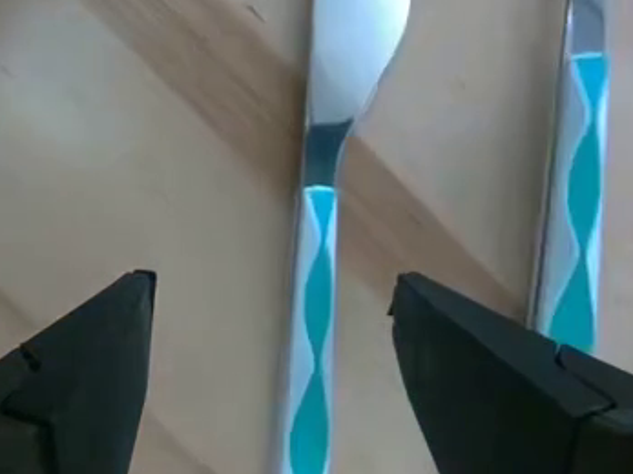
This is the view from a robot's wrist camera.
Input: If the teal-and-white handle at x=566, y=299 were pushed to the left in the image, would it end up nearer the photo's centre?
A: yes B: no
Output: A
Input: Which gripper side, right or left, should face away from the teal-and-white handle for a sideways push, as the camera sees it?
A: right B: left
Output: B
